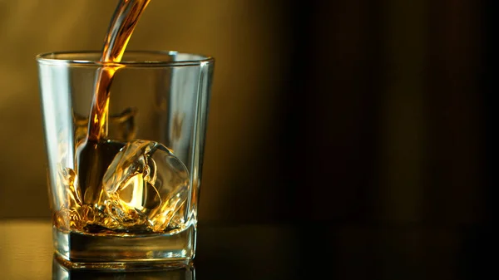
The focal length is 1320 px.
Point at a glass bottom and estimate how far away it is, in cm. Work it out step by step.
Location: (124, 250)
Edges: (56, 250), (194, 250)
Span in the image = 194 - 56 = 138 px
True span ≈ 6.4 cm
Depth = focal length · true span / span in the image = 1320 · 6.4 / 138 = 61.2 cm
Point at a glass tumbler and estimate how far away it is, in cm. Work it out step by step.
Location: (128, 156)
Edges: (120, 267), (128, 51)
Span in the image = √((128 - 120)² + (267 - 51)²) = 216 px
True span ≈ 10.0 cm
Depth = focal length · true span / span in the image = 1320 · 10.0 / 216 = 61.1 cm
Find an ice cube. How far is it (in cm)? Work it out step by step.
Location: (145, 185)
Edges: (139, 224), (152, 141)
Span in the image = √((152 - 139)² + (224 - 141)²) = 84 px
True span ≈ 3.9 cm
Depth = focal length · true span / span in the image = 1320 · 3.9 / 84 = 61.3 cm
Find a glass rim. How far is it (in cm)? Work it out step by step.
Location: (127, 64)
Edges: (36, 57), (214, 59)
Span in the image = √((214 - 36)² + (59 - 57)²) = 178 px
True span ≈ 8.2 cm
Depth = focal length · true span / span in the image = 1320 · 8.2 / 178 = 60.8 cm
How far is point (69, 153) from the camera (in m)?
0.608
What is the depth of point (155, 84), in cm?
59.9
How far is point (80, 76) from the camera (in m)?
0.598
